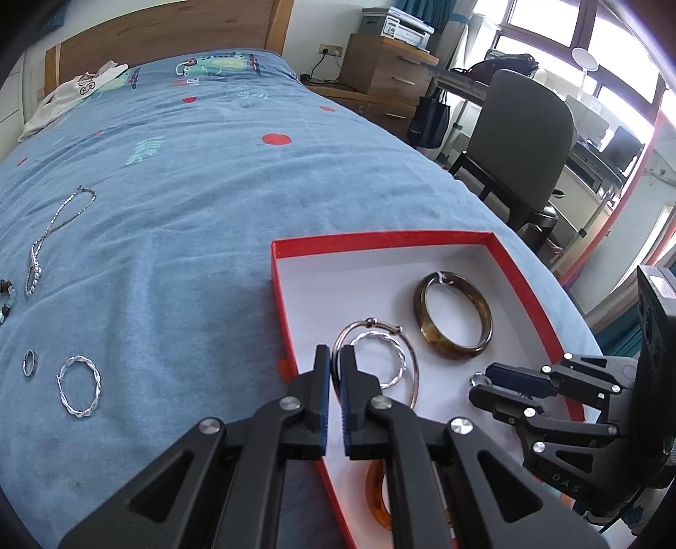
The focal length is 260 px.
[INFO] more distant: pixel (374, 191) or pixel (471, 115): Pixel (471, 115).
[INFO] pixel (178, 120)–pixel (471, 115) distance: 1736 mm.
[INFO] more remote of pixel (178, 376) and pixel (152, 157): Pixel (152, 157).
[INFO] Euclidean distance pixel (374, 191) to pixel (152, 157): 290 mm.
